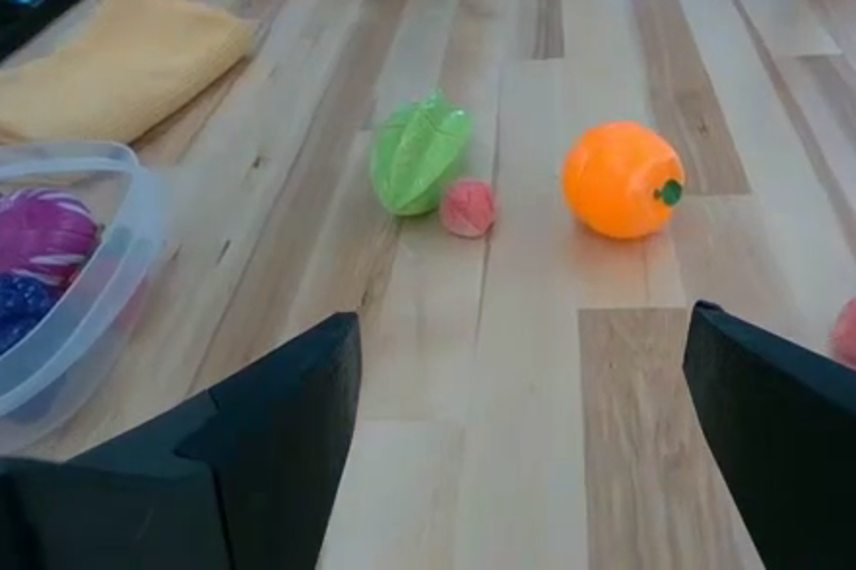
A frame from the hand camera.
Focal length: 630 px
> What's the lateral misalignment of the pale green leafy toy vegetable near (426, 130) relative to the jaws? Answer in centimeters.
Something like 2.9cm left.
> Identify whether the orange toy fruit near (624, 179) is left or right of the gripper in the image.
The answer is right.
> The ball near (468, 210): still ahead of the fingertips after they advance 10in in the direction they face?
No.
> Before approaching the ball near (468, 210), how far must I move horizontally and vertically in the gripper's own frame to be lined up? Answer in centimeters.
Move 0.7cm left and 4.4cm down.
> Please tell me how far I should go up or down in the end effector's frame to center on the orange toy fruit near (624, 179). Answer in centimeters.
You'd move 2.0cm down.
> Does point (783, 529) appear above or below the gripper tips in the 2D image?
In the 2D image, point (783, 529) is below the gripper tips.
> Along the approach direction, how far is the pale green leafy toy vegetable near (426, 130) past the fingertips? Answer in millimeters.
I'd say 234mm.
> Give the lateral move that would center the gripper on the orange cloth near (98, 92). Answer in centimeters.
For the orange cloth near (98, 92): 26.1cm left.
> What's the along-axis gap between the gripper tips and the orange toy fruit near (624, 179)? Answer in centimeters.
17.7cm from the fingertips.
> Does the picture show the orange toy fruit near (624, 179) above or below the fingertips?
In the picture, the orange toy fruit near (624, 179) is above the fingertips.
